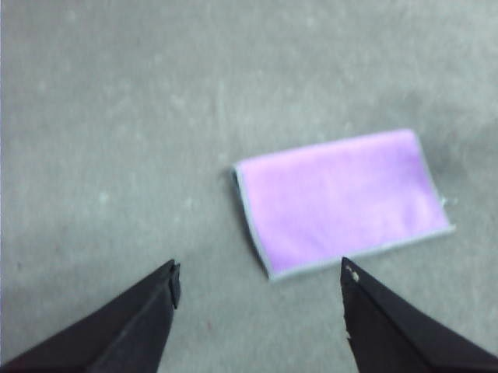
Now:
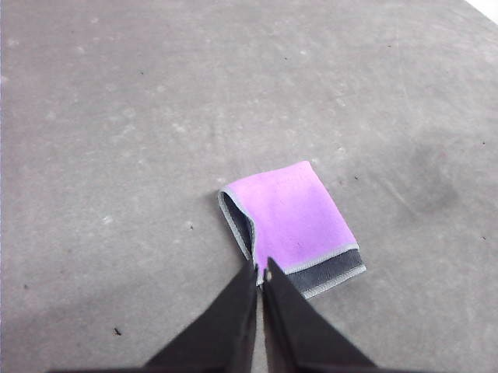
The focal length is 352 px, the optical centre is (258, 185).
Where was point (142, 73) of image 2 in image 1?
[139, 41]
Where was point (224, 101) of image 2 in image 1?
[226, 72]
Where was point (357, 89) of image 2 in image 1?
[366, 61]
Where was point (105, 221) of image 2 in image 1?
[101, 198]
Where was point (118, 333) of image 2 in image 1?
hidden
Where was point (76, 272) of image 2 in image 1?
[71, 250]
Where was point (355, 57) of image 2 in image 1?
[365, 26]
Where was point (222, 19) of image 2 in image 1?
out of view
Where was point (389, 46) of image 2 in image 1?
[401, 15]
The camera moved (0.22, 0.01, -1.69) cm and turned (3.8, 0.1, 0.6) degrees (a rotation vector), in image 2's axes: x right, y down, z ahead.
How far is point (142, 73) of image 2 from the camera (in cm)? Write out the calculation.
Same point in image 1: (139, 41)
Lens distortion: small
Without the rotation = (139, 41) rotated by (-3.8, -0.1, -0.6) degrees = (140, 69)
Parallax in y = 69 - 73 = -4 px, too small to triangulate
Estimated depth ~ 47.9 cm
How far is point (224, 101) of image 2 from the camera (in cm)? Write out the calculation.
Same point in image 1: (226, 72)
Lens distortion: small
Without the rotation = (226, 72) rotated by (-3.8, -0.1, -0.6) degrees = (225, 98)
Parallax in y = 98 - 101 = -3 px, too small to triangulate
Estimated depth ~ 48.2 cm
